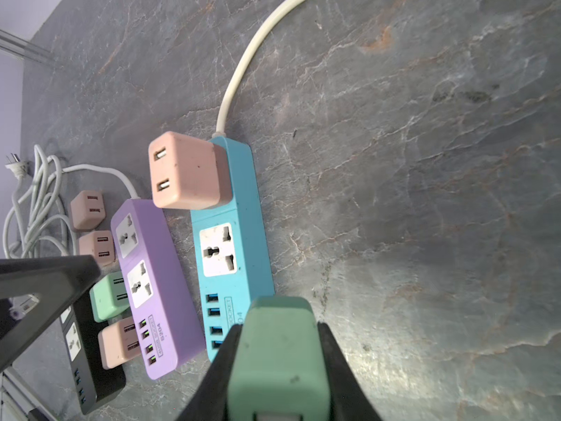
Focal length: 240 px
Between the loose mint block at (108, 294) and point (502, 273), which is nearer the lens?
Point (502, 273).
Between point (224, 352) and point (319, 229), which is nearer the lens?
Point (224, 352).
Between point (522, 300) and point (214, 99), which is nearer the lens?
Point (522, 300).
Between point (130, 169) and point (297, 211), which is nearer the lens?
Point (297, 211).
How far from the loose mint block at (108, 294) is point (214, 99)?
About 235mm.
